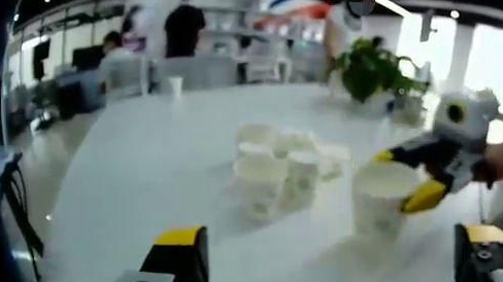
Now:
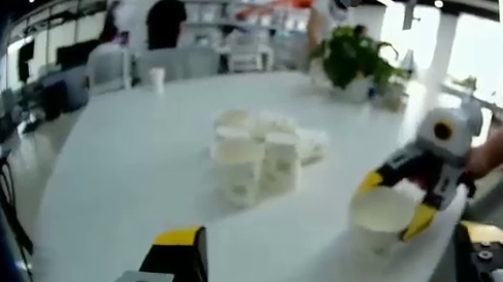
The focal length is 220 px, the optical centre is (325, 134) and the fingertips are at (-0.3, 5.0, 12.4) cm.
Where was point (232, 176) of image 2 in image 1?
[254, 194]
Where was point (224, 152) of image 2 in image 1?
[246, 170]
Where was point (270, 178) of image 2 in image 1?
[291, 196]
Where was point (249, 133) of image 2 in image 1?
[271, 149]
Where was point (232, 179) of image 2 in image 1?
[254, 197]
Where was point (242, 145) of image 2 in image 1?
[264, 162]
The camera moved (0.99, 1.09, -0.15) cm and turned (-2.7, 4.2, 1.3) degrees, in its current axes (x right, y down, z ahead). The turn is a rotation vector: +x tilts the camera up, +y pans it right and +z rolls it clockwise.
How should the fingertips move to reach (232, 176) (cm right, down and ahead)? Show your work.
In image 1: (254, 194)
Lens distortion: small
Corrected for the turn = (254, 194) rotated by (2.7, -4.2, -1.3) degrees = (238, 186)
Parallax in y = 186 - 176 = 10 px
Pixels from centre = 186 - 134 = 52 px
Depth = (focal length · move down - pixels from centre · move ahead) / parallax = (220 · 1.09 - 52 · (-0.15)) / 10 = (239.8 - (-7.8)) / 10 = 247.6 / 10 = 24.8 cm
Right of the camera ≈ -11.4 cm
Down from the camera ≈ 5.1 cm
Offset = (right, down, depth) - fingertips = (-11.4, 5.1, 24.8) - (-0.3, 5.0, 12.4) = (-11.1, 0.1, 12.4) cm
Between the fingers? no
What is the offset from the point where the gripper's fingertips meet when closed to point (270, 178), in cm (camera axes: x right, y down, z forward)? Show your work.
In image 1: (291, 196)
Lens distortion: small
Corrected for the turn = (291, 196) rotated by (2.7, -4.2, -1.3) degrees = (276, 187)
Parallax in y = 187 - 178 = 9 px, too small to triangulate
Estimated depth ≈ 32.4 cm
Right of the camera ≈ -8.4 cm
Down from the camera ≈ 6.7 cm
Offset = (right, down, depth) - fingertips = (-8.4, 6.7, 32.4) - (-0.3, 5.0, 12.4) = (-8.1, 1.7, 20.0) cm
Between the fingers? no
